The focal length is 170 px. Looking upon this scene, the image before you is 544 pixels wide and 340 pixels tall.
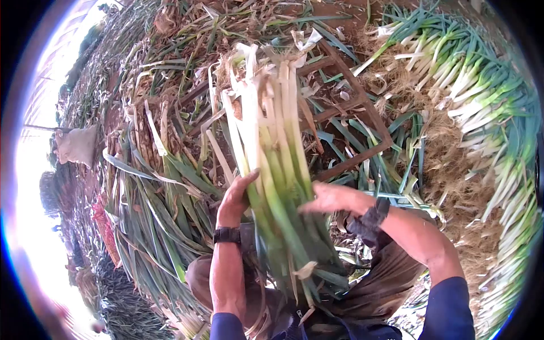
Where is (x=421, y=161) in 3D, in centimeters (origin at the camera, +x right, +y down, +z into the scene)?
(68.6, -5.6, 67.3)

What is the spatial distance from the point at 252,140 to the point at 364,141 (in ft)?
1.915

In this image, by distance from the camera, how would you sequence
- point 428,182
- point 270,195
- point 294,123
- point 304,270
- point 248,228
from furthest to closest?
1. point 428,182
2. point 294,123
3. point 270,195
4. point 248,228
5. point 304,270

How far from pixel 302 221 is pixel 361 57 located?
0.949 m

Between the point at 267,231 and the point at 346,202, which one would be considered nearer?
the point at 346,202

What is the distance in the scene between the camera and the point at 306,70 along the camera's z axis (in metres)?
0.517

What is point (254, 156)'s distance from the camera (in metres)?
0.434

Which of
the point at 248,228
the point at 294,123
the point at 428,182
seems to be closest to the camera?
the point at 248,228

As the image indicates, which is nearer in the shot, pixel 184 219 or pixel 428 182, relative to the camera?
pixel 184 219

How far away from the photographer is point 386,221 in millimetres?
272

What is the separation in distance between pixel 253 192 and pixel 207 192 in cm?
18.1

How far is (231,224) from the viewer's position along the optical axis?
15.92 inches

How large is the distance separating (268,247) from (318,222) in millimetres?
143

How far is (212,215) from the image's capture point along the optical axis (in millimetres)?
491

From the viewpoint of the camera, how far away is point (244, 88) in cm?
44.2

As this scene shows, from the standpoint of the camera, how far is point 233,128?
458 mm

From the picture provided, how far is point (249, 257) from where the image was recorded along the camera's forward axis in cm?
49.9

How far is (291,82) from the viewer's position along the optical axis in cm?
49.5

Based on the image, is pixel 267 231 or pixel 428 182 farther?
pixel 428 182

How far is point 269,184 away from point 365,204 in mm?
232

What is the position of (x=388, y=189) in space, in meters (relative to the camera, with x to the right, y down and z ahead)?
(0.476, 0.074, 0.694)

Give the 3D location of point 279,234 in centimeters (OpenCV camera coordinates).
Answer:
(-1.1, 14.5, 39.6)

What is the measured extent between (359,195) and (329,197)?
0.065m
